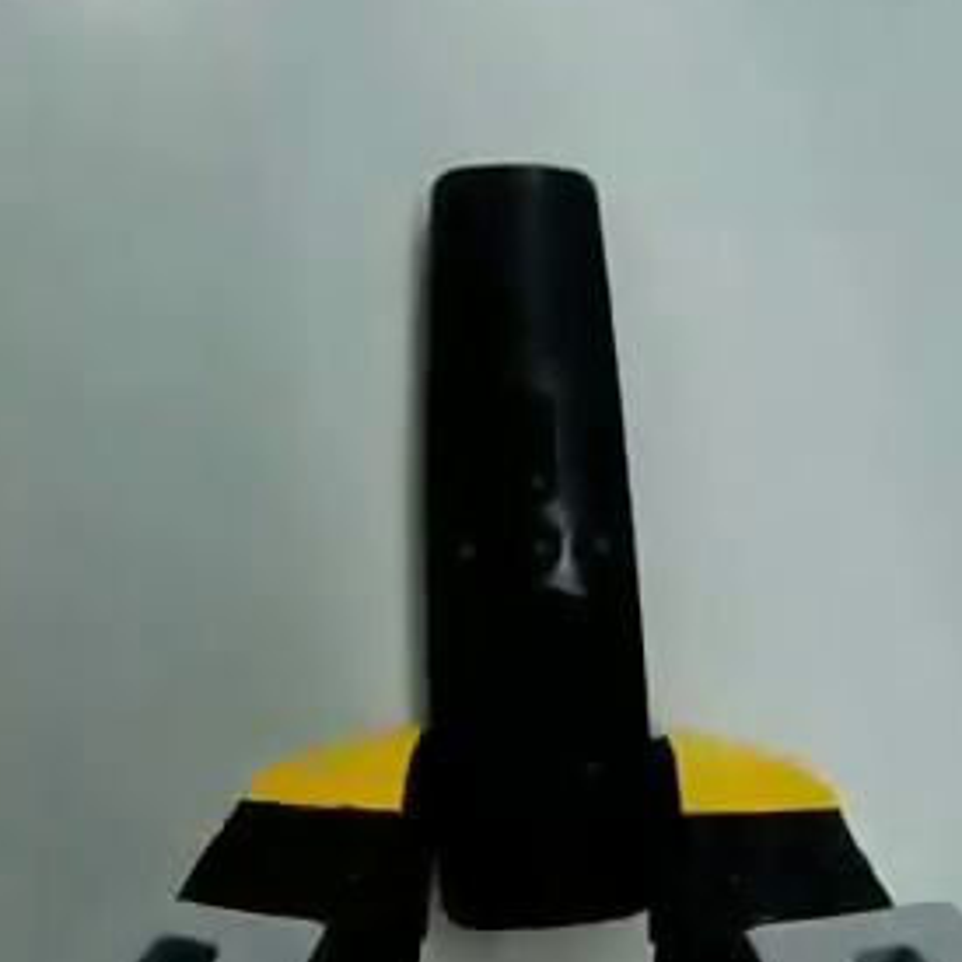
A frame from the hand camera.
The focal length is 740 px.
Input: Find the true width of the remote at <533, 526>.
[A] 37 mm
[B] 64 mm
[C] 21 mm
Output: A
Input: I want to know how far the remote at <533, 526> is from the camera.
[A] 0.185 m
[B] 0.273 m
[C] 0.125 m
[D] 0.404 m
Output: C
